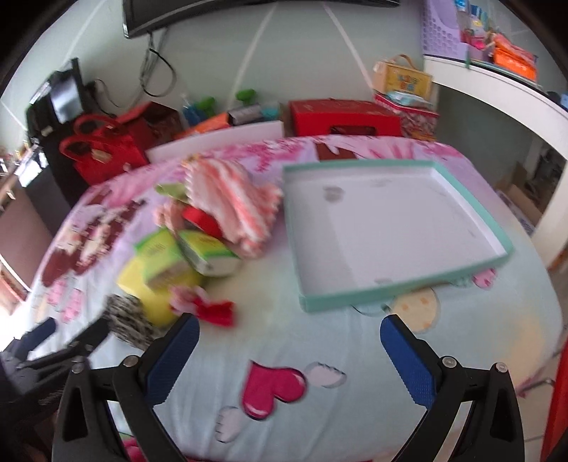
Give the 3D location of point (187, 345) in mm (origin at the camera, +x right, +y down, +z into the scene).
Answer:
(-47, 45, 89)

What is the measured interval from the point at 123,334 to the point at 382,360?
224 millimetres

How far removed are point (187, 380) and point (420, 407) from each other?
0.204m

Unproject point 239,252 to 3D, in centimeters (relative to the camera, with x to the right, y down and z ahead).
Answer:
(-5.7, 0.1, 25.3)

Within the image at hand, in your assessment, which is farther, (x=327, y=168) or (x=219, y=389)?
(x=327, y=168)

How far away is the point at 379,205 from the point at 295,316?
19.7 centimetres

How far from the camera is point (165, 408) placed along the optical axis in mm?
136

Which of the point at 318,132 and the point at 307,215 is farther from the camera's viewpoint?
the point at 318,132

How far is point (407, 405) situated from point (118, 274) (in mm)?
371

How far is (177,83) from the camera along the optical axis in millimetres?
577

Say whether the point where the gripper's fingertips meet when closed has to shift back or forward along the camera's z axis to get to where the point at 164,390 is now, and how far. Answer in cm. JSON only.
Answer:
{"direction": "back", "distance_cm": 6.7}

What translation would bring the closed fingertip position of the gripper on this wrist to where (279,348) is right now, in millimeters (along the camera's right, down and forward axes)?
(-8, 48, 47)

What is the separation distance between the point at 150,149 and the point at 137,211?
0.300 metres

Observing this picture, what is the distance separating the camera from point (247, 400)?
0.478 ft

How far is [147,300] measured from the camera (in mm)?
180

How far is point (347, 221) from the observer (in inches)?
10.64

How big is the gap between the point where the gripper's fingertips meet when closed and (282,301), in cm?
8.0

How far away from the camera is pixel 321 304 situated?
185 millimetres

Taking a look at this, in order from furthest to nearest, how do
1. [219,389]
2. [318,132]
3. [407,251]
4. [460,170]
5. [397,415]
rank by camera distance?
1. [318,132]
2. [460,170]
3. [407,251]
4. [219,389]
5. [397,415]

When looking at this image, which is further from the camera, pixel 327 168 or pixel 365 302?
pixel 327 168

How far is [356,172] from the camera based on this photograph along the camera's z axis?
33.9cm

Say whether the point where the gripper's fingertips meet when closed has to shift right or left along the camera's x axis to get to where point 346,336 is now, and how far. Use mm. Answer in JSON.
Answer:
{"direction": "right", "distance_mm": 50}

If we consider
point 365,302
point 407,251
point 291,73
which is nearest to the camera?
point 365,302

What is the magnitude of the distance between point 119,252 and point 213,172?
0.665ft

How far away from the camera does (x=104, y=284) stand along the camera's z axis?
23.3cm

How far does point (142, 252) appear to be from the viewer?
0.192m

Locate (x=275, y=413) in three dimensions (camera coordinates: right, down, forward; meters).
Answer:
(-0.010, 0.127, 0.137)
